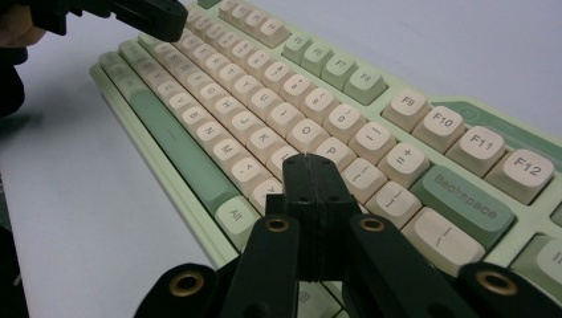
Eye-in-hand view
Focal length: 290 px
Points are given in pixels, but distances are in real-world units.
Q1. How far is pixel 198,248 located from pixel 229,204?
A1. 3.9 centimeters

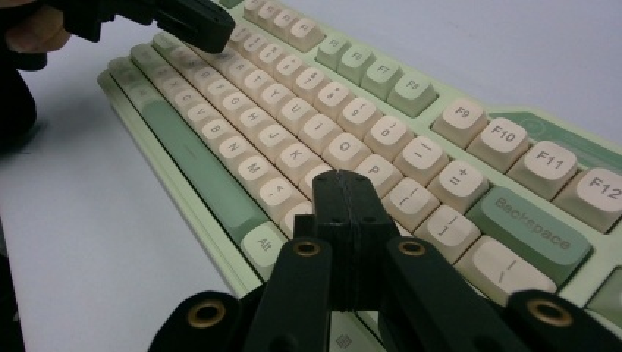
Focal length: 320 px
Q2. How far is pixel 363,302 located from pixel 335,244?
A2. 1.6 centimeters

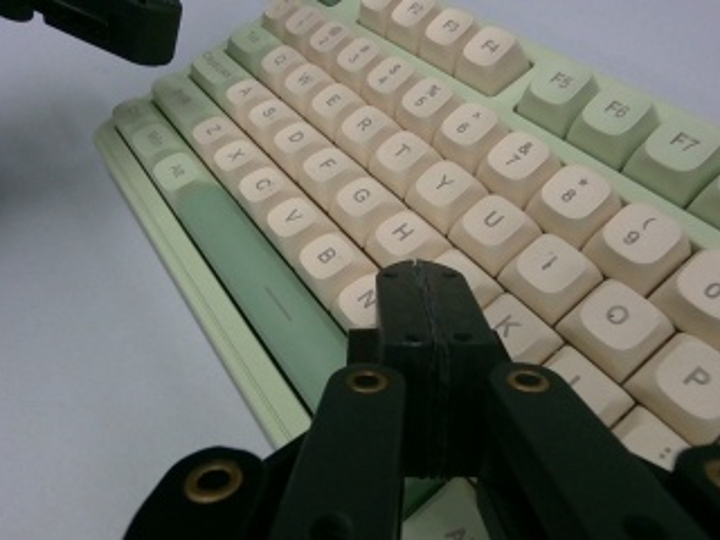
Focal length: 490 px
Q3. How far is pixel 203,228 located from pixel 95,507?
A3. 8.5 centimeters

